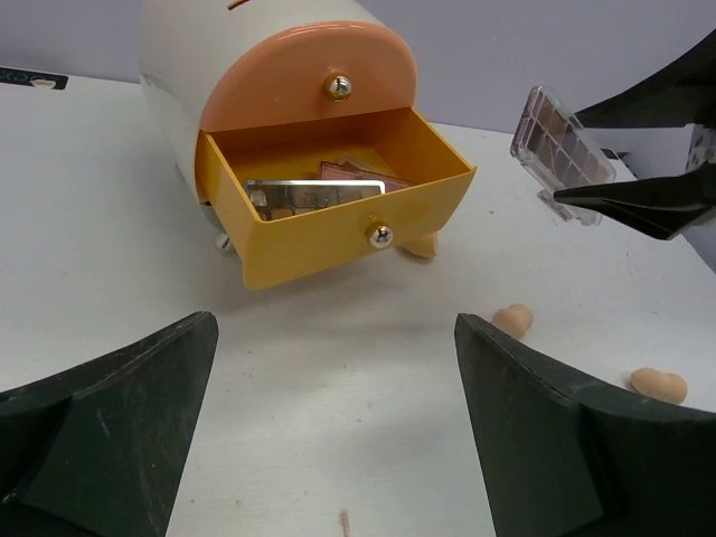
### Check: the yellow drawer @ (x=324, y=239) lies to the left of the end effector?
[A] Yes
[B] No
[A] Yes

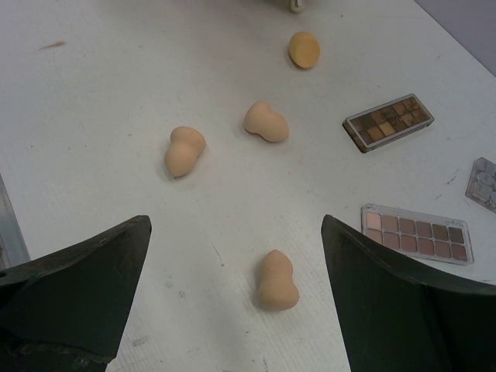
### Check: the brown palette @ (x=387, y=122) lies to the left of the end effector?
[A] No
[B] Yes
[A] No

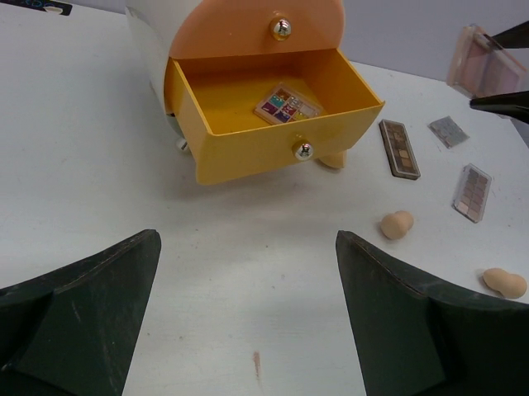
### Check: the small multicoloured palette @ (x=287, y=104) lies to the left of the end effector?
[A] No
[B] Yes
[A] No

